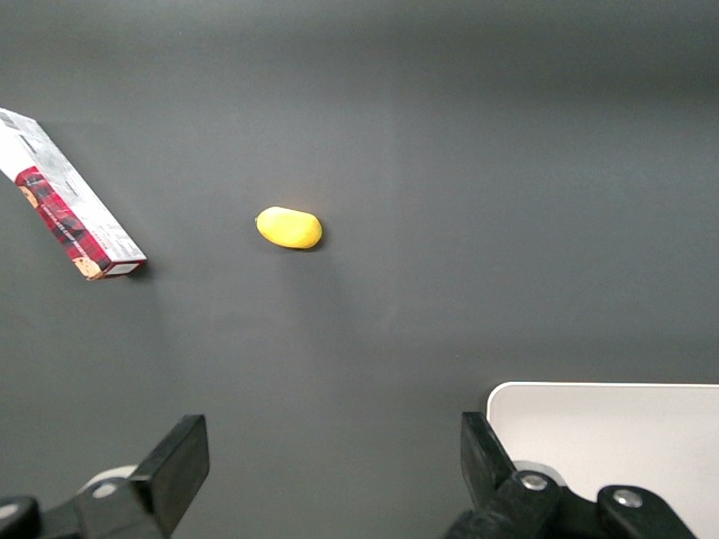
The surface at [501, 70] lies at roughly 55.1 centimetres from the camera.
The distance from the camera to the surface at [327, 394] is 60.2 centimetres.
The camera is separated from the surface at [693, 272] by 57.3 centimetres.
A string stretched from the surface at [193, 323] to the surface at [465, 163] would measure 42.4 centimetres.
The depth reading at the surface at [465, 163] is 56.5 centimetres.
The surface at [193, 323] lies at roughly 59.7 centimetres from the camera.
